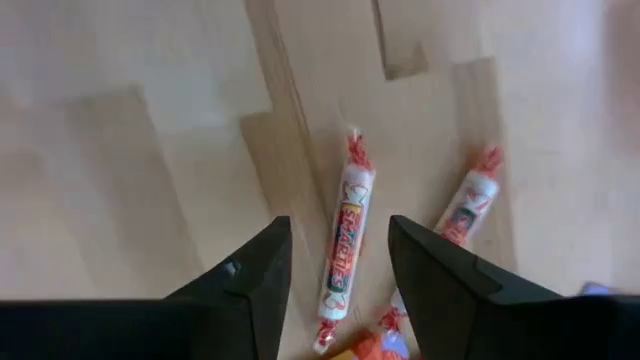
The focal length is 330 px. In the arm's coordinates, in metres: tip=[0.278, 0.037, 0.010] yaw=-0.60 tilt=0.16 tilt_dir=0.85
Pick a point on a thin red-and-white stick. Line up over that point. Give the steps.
Thin red-and-white stick: at (342, 238)
Spot straight below the gripper: (345, 220)
Error right in the picture ~ -0.001 m
Error up in the picture ~ -0.007 m
Picture right, in the arm's axes = (cos(yaw), sin(yaw)) = (cos(-0.60), sin(-0.60)) = (0.825, -0.565)
Picture up, in the arm's axes = (-sin(yaw), cos(yaw)) = (0.565, 0.825)
Move = error right * picture right + error up * picture up = -0.001 * (0.825, -0.565) + (-0.007) * (0.565, 0.825) = (-0.005, -0.005) m
New position = tip + move = (0.278, 0.037) + (-0.005, -0.005) = (0.273, 0.032) m
Length of the move = sqrt((-0.005)**2 + (-0.005)**2) = 0.007 m
Lined up before moving (within 0.02 m)? 0.007 < 0.02, so yes
